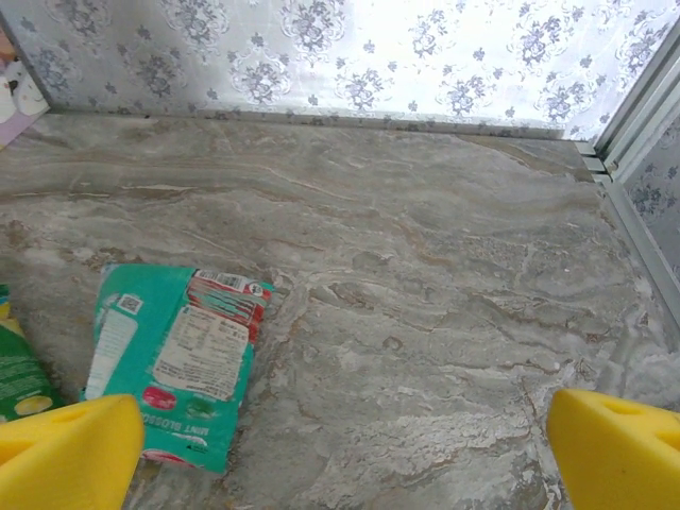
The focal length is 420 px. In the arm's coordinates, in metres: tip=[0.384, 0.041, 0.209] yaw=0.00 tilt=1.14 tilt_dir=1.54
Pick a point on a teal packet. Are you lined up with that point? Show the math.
Teal packet: pixel (175, 361)
Where the gripper would land if lowered vertically: below the image
Error right in the image ≈ -0.094 m
Error up in the image ≈ 0.081 m
Image right, in the arm's axes = (cos(yaw), sin(yaw)) = (cos(0.00), sin(0.00)) = (1.000, 0.000)
Image up, in the arm's axes = (-sin(yaw), cos(yaw)) = (0.000, 1.000)
Move = error right × image right + error up × image up = -0.094 × (1.000, 0.000) + 0.081 × (0.000, 1.000) = (-0.094, 0.081) m
Goal = tip + move = (0.384, 0.041) + (-0.094, 0.081) = (0.290, 0.122) m
Distance to move = √((-0.094)² + 0.081²) = 0.124 m
Lined up (within 0.02 m)? 0.124 ≥ 0.02, so no
